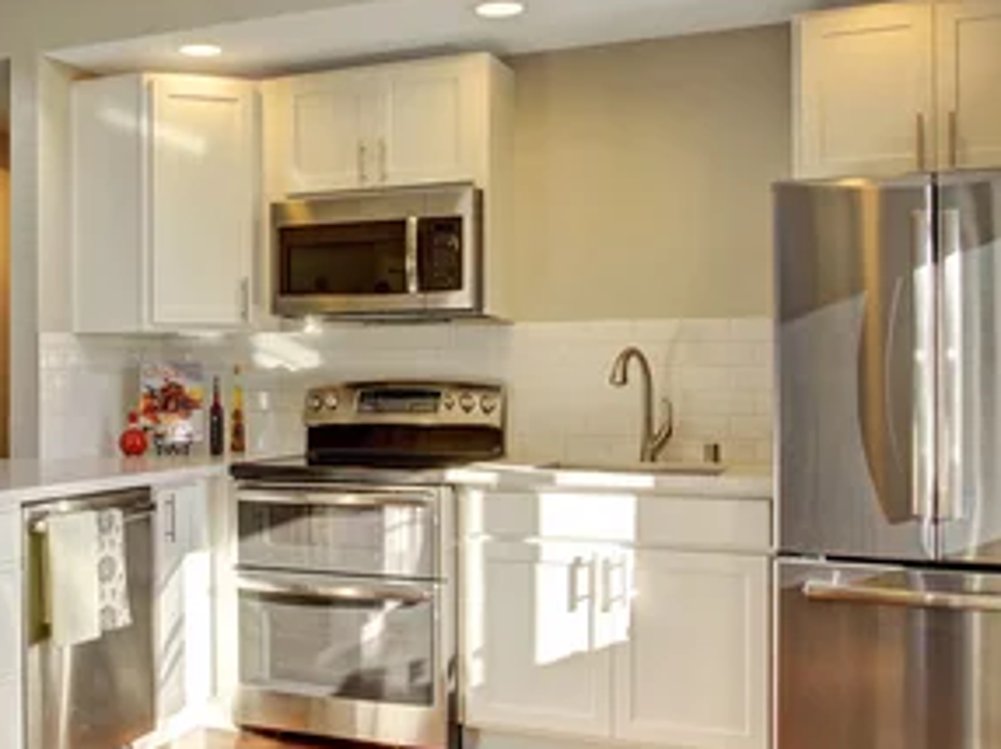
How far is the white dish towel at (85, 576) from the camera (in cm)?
349.2
